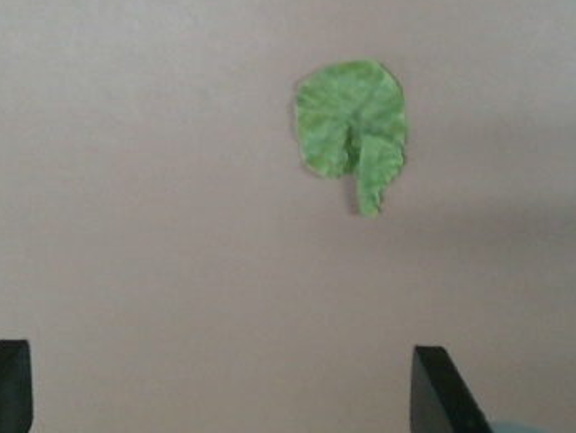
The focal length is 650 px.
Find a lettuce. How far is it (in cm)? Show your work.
Location: (352, 127)
Opposite edges: (297, 137), (405, 137)
Apparent size = 405 - 297 = 108 px
Physical size: about 10.3 cm
Distance = focal length * physical size / apparent size = 650 * 10.3 / 108 = 62.0 cm
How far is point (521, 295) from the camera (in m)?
0.62
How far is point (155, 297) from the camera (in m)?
0.65
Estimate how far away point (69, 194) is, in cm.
64.7
